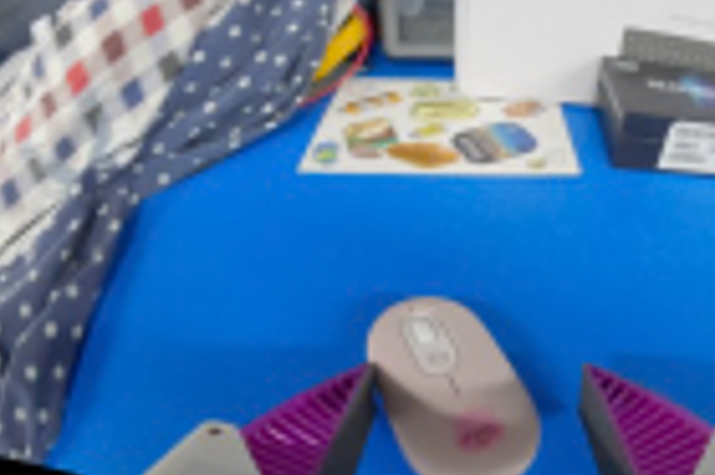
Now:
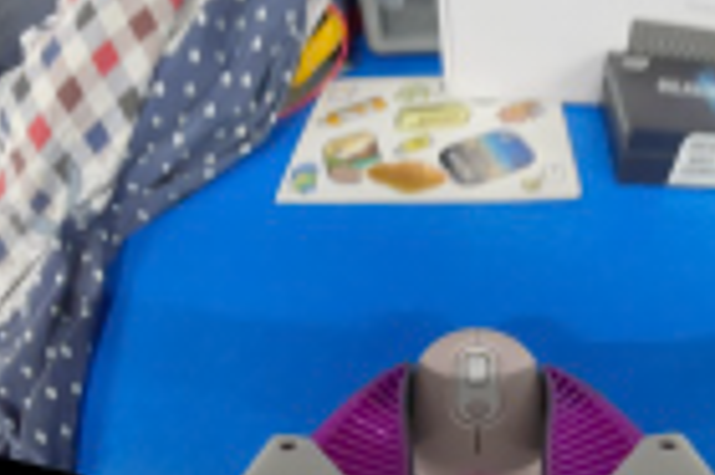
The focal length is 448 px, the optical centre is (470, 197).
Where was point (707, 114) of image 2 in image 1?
[691, 107]
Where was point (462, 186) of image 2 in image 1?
[473, 163]
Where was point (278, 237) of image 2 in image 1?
[300, 200]
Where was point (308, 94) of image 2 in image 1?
[329, 86]
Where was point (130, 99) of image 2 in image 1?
[169, 63]
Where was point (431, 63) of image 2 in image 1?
[442, 69]
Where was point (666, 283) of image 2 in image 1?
[659, 245]
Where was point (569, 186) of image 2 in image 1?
[569, 167]
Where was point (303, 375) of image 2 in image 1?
[323, 314]
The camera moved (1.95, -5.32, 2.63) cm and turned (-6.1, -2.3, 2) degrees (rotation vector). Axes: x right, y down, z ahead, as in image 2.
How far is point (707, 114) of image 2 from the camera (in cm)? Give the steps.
In image 1: (691, 107)
Lens distortion: too large to triangulate
Depth ≈ 26.9 cm
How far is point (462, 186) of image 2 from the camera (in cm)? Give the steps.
In image 1: (473, 163)
Lens distortion: small
Corrected for the turn = (473, 163) rotated by (6.1, 2.3, -2) degrees = (489, 114)
Parallax in y = 114 − 186 = -72 px
Pixels from centre = 114 − 197 = -83 px
Depth = (focal length × move down − pixels from centre × move ahead) ÷ parallax = (448 × (-5.32) − (-83) × 2.63) ÷ (-72) = (-2383.36 − (-218.29)) ÷ (-72) = -2165.07 ÷ (-72) = 30.1 cm
